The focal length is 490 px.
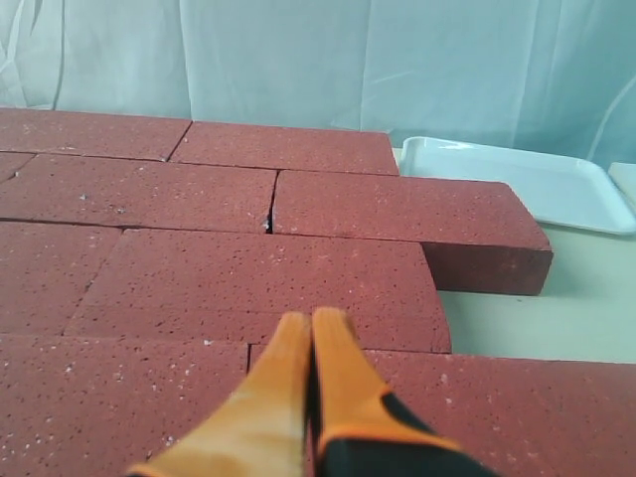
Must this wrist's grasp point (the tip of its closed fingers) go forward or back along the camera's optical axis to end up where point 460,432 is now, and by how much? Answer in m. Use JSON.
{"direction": "forward", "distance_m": 0.134}

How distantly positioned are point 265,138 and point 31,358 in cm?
35.6

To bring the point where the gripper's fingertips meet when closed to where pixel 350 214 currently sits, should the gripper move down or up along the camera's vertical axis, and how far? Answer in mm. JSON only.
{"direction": "up", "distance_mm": 35}

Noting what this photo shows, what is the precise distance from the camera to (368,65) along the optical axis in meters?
0.682

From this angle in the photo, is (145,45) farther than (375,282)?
Yes

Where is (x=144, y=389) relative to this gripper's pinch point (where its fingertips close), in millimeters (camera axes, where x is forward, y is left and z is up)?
(142, 91, -59)

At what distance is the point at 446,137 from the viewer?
2.385 ft

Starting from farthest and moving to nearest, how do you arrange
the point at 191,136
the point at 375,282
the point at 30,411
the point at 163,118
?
the point at 163,118 > the point at 191,136 > the point at 375,282 > the point at 30,411

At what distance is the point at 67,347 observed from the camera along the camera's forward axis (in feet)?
0.924

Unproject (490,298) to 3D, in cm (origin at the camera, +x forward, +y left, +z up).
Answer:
(42.3, -15.0, -7.0)

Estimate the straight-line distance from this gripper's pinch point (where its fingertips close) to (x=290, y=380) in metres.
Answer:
0.036

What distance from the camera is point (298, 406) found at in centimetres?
7.7

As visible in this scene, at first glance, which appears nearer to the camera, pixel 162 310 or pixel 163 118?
pixel 162 310

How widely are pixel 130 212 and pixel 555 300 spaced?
14.55 inches

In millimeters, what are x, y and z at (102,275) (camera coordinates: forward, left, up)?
(339, 147, -40)

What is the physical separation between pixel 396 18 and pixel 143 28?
1.126 feet

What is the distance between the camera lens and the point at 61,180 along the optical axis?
45.1 cm

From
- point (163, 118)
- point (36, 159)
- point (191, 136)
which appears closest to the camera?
point (36, 159)

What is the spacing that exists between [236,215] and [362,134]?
0.781 ft

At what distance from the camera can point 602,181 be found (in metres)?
0.624

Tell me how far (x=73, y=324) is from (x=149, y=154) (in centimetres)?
24.9

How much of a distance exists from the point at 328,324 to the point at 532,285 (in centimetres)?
36.4

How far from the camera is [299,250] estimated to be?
37.8 centimetres

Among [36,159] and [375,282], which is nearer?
[375,282]

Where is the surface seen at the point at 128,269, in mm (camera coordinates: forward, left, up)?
(346, 132, -37)

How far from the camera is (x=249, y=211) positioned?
1.399 ft

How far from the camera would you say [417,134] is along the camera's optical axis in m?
0.728
